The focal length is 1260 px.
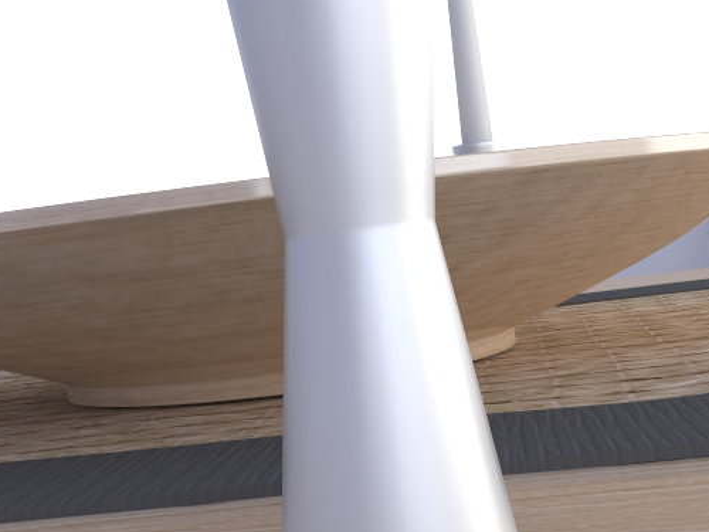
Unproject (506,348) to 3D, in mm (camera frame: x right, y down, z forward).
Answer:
(69, 37, 577)

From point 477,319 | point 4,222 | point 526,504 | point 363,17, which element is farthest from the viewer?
point 477,319

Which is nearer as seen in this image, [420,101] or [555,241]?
[420,101]

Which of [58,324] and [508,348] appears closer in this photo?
[58,324]

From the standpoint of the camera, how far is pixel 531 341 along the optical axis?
620 mm

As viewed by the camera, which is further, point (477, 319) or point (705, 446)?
point (477, 319)

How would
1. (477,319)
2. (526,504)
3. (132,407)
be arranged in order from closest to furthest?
(526,504) < (477,319) < (132,407)

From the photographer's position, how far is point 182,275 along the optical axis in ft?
1.33

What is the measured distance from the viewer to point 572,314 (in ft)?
2.46

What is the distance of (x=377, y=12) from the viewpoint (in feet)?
0.71

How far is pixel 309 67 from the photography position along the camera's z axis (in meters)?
0.22

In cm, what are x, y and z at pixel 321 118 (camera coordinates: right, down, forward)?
(-1, -3, 22)

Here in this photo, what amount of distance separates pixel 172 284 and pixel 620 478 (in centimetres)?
17

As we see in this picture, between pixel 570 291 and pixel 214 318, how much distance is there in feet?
0.54

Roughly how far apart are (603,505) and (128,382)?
0.29m

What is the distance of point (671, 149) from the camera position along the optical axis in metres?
0.42

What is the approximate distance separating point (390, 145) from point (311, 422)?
0.05 metres

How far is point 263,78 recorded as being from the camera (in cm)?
22

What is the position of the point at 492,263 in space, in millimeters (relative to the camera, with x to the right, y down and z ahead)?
(48, -1, 440)

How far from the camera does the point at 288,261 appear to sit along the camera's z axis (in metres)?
0.23

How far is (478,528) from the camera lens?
22 cm

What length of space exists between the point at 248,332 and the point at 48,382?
1.01 ft

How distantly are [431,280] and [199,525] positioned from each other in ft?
0.36
